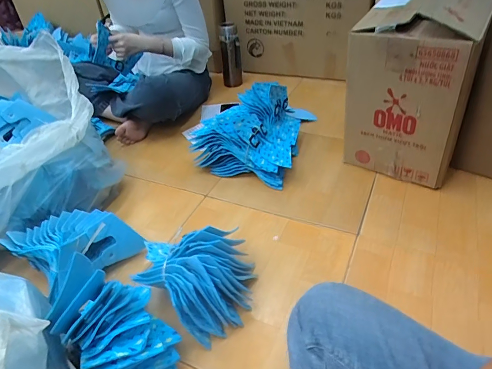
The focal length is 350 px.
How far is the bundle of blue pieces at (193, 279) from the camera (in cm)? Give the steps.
Edges: (148, 241), (239, 326)
Real size ≈ 23.7 cm
Size in the image = √((239 − 148)² + (326 − 241)²) = 125 px
Depth = focal length × real size ÷ size in the image = 350 × 23.7 ÷ 125 = 66.4 cm
